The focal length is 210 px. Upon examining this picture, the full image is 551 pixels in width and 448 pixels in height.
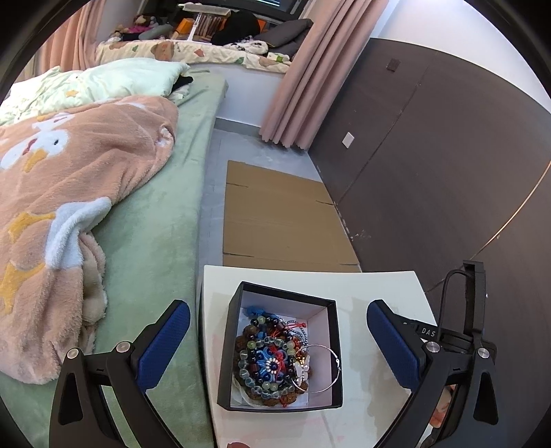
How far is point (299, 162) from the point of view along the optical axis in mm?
1547

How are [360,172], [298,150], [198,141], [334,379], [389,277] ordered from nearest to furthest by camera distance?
[334,379], [389,277], [198,141], [360,172], [298,150]

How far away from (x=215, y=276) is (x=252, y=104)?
5.040ft

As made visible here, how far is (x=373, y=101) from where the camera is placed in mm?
996

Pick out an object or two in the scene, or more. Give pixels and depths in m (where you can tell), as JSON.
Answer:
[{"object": "green sheet", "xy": [154, 213], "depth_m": 0.271}, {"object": "thin silver bangle", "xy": [318, 369]}, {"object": "peach blanket", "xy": [61, 193]}, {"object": "black jewelry box", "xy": [332, 348], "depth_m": 0.189}, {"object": "dark wall panel", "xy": [430, 172], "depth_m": 0.693}]

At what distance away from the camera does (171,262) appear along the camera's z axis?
0.239m

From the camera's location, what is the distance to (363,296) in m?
0.321

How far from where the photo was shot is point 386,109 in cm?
90.7

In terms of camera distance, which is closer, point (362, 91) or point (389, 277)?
point (389, 277)

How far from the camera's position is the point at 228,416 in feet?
0.493

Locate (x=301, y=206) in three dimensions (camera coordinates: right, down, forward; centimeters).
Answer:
(13.9, -18.8, 119.1)

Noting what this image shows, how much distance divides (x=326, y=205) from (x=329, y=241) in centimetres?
30.5

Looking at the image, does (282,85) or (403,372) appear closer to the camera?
(403,372)

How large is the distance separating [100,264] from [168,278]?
8.7cm

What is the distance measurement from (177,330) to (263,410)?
0.103m

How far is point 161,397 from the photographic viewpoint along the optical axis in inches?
5.46

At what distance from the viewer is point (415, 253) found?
753 mm

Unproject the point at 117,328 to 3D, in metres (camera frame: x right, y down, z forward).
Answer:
(-0.167, 0.093, 0.160)
